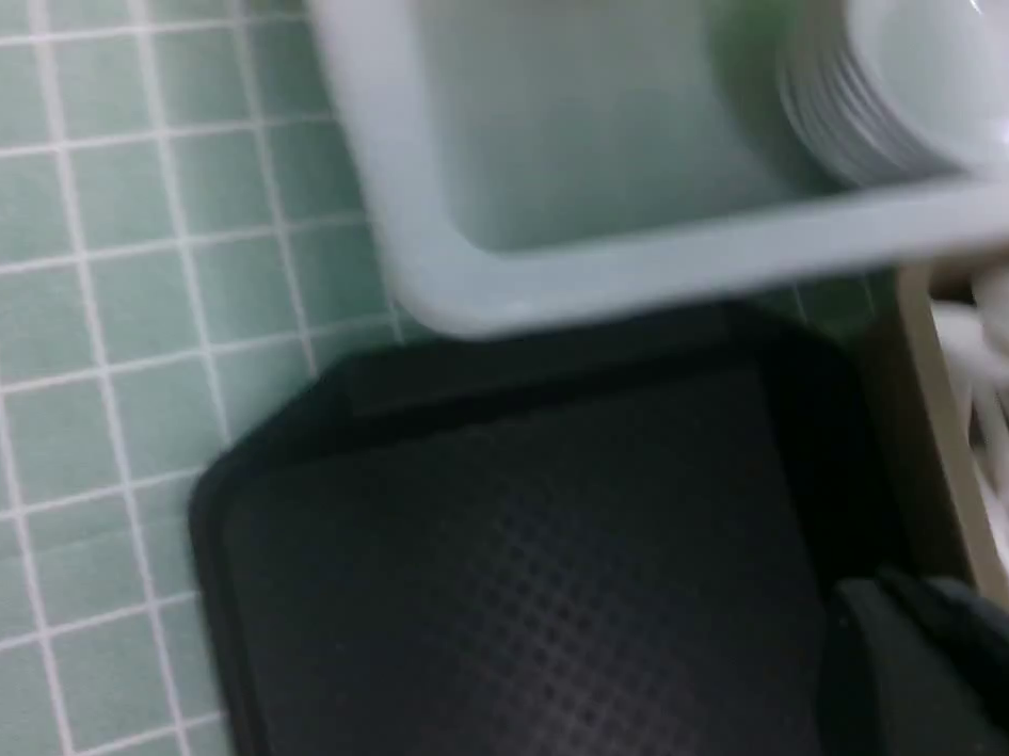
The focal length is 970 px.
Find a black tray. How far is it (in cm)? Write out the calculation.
Pixel: (530, 534)
Opposite edges: (194, 544), (897, 534)
Size in the image = sqrt((897 - 194)^2 + (544 - 534)^2) = 703 px
Actual size: about 31.5 cm
Distance = focal length * actual size / size in the image = 970 * 31.5 / 703 = 43.5 cm
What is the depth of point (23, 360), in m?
0.381
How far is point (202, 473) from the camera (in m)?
0.380
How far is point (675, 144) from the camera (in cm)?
47.6
